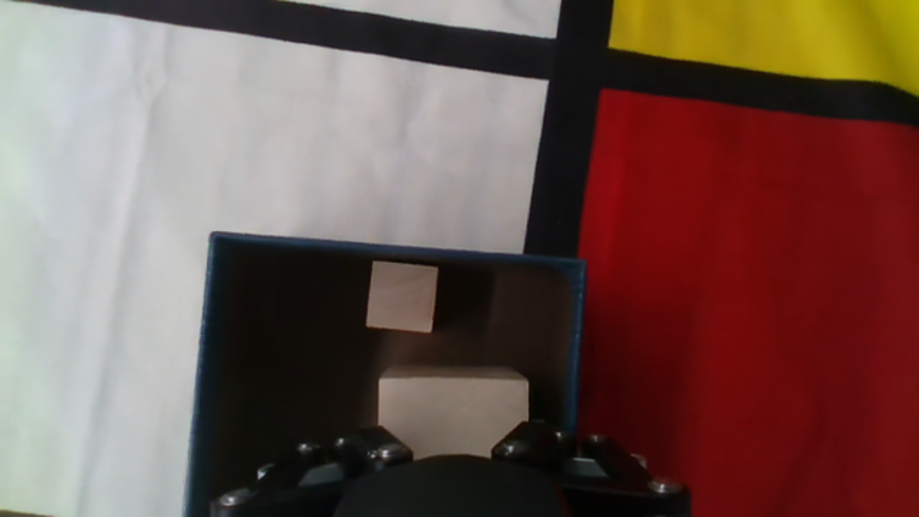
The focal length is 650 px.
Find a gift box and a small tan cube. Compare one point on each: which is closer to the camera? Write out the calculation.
Gift box: at (216, 375), depth ≈ 25.6 cm
Small tan cube: at (402, 299), depth ≈ 28.9 cm
Depths: 25.6 < 28.9
Closer: gift box
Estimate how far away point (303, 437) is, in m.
0.308
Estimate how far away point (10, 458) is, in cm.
30.7
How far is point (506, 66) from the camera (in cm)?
33.0
